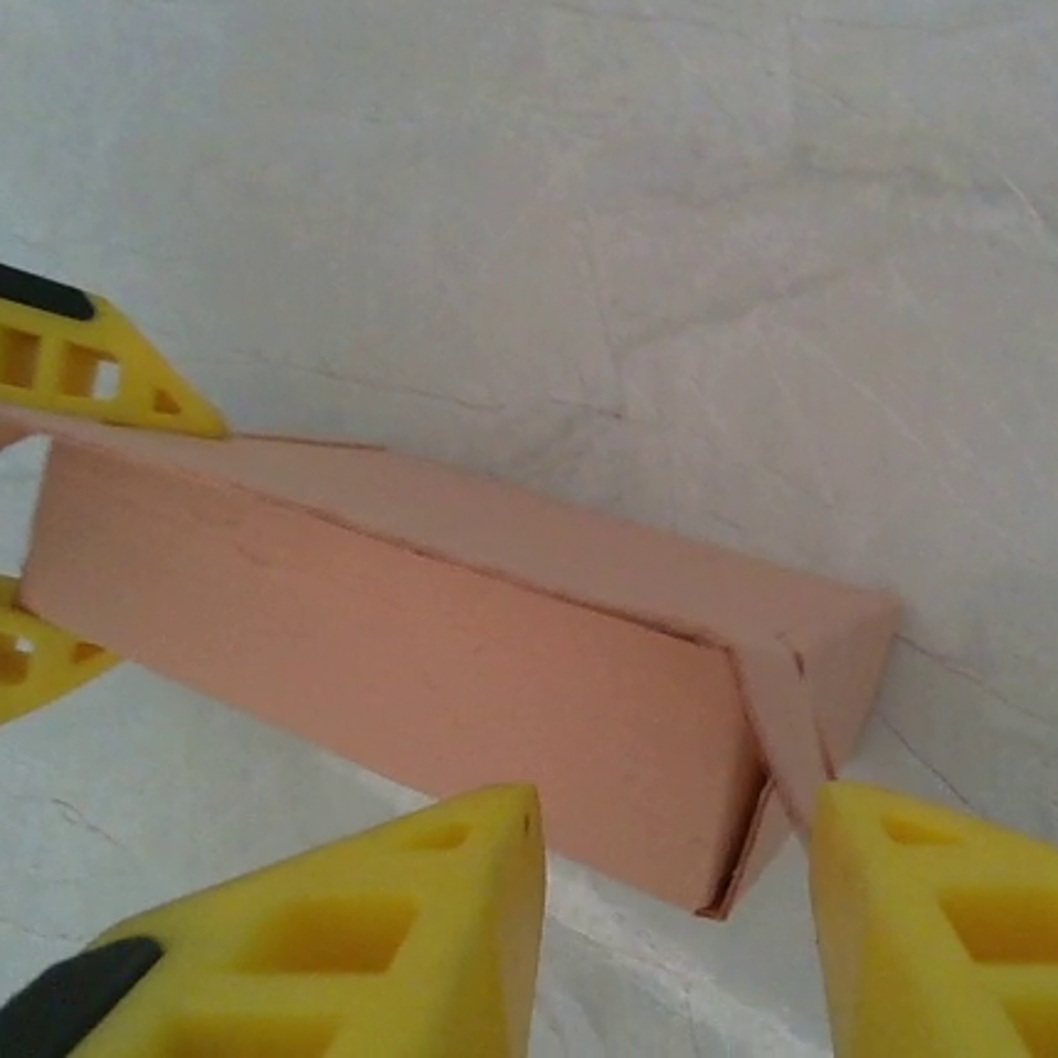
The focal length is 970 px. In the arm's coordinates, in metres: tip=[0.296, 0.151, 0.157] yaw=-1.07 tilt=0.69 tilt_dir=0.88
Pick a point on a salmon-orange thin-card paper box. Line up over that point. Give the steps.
Salmon-orange thin-card paper box: pixel (455, 627)
Going straight down, the gripper lands at: (764, 775)
Offset right in the picture ≈ -0.047 m
Offset up in the picture ≈ 0.020 m
Picture right, in the arm's axes = (cos(yaw), sin(yaw)) = (cos(-1.07), sin(-1.07)) = (0.480, -0.877)
Picture up, in the arm's axes = (-sin(yaw), cos(yaw)) = (0.877, 0.480)
Move = offset right · picture right + offset up · picture up = -0.047 · (0.480, -0.877) + 0.020 · (0.877, 0.480) = (-0.005, 0.051) m
Goal = tip + move = (0.296, 0.151) + (-0.005, 0.051) = (0.291, 0.202) m
Distance to move = √((-0.005)² + 0.051²) = 0.051 m
Lined up to begin with (within 0.02 m)? 0.051 ≥ 0.02, so no
